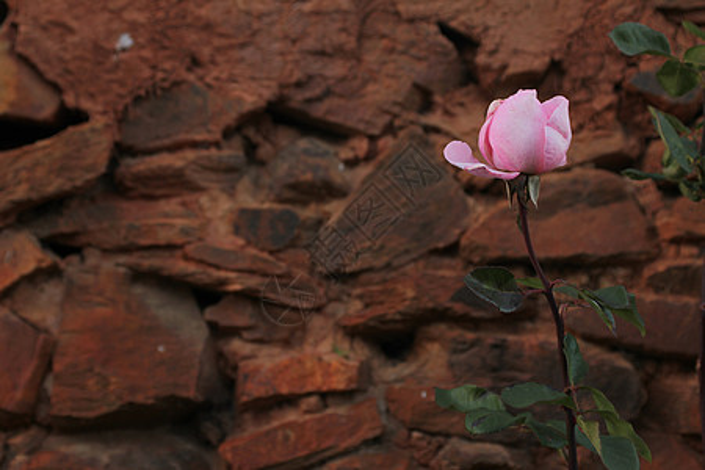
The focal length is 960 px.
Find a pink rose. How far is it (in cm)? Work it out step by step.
Location: (517, 138)
Opposite edges: (451, 163), (567, 116)
Size in the image = sqrt((567 - 451)^2 + (163 - 116)^2) = 125 px
Physical size: about 8.3 cm
Depth = focal length * physical size / size in the image = 960 * 8.3 / 125 = 63.7 cm
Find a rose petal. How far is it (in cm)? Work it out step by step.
Location: (519, 133)
Opposite edges: (516, 169), (522, 90)
Size in the image = sqrt((522 - 516)^2 + (169 - 90)^2) = 79 px
Physical size: about 5.3 cm
Depth = focal length * physical size / size in the image = 960 * 5.3 / 79 = 64.4 cm
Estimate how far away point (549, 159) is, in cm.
63.8
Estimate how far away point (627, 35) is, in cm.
75.8
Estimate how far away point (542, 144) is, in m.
0.632
